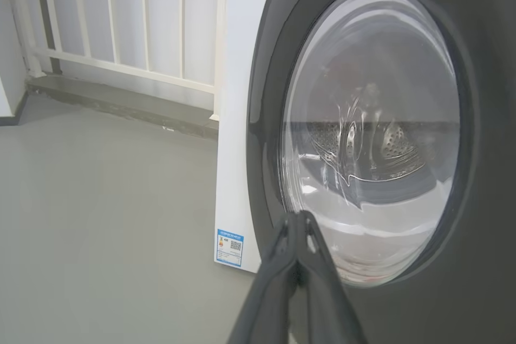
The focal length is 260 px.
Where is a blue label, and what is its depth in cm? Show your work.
Location: (229, 248)
Opposite edges: (215, 245), (243, 250)
Size in the image = √((243 - 215)² + (250 - 245)²) = 28 px
Actual size ≈ 7.5 cm
Depth = focal length · actual size / size in the image = 260 · 7.5 / 28 = 69.6 cm
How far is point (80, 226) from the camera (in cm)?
63.9
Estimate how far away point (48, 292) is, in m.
0.496
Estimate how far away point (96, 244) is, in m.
0.614
